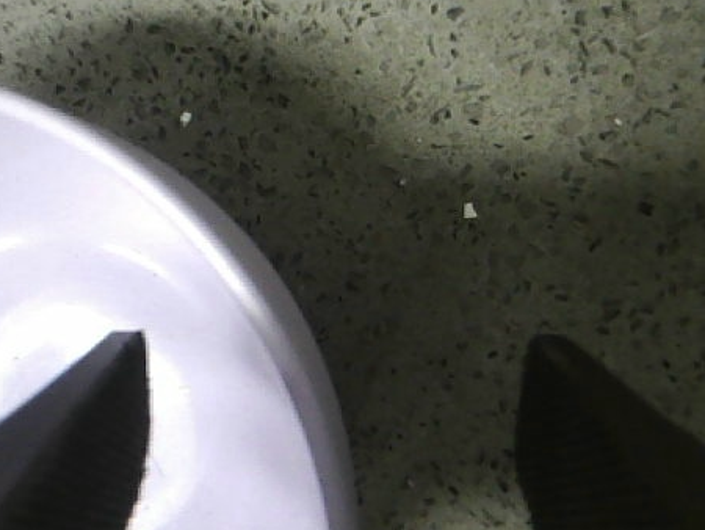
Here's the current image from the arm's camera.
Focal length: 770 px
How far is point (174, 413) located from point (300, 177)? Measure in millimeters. Approximately 53 millimeters
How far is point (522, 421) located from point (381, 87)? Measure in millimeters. Approximately 66 millimeters
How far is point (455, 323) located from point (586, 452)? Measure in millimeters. Approximately 53 millimeters
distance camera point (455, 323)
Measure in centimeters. Approximately 15 centimeters
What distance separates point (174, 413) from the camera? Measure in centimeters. Approximately 16 centimeters
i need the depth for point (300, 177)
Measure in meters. Approximately 0.15 meters
